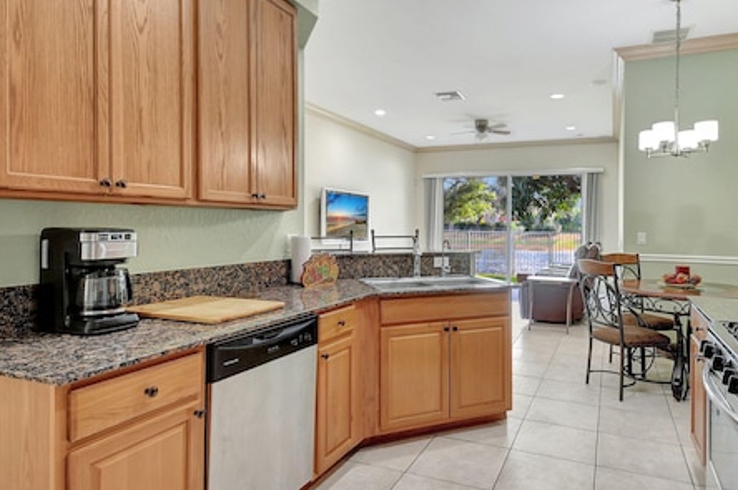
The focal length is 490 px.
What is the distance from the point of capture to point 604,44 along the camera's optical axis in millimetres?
3894

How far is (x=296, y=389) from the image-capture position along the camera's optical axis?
2.22 metres

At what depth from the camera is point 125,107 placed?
182cm

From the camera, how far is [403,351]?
282cm

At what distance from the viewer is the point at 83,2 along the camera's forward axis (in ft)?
5.37

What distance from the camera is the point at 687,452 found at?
265 cm

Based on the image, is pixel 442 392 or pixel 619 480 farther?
pixel 442 392

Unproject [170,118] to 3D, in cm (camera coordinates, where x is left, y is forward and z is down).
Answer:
(78, 200, -51)

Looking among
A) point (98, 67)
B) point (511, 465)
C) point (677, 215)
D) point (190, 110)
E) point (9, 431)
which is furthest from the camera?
point (677, 215)

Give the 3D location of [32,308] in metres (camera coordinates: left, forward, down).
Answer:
(1.15, 1.83, 0.21)

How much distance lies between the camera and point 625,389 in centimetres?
367

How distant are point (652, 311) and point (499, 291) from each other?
212 cm

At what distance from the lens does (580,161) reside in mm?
7982

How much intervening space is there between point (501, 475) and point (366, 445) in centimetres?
77

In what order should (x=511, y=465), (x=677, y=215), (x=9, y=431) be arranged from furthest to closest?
(x=677, y=215) → (x=511, y=465) → (x=9, y=431)

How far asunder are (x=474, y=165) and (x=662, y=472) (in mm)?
6964

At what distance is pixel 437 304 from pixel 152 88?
1821 mm

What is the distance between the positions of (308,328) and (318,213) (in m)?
4.49

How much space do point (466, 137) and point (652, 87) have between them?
4.04 m

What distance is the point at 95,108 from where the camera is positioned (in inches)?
67.4

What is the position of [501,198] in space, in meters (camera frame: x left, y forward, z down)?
(-2.44, 8.68, -0.86)

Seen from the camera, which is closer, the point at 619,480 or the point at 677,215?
the point at 619,480

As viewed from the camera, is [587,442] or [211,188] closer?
[211,188]
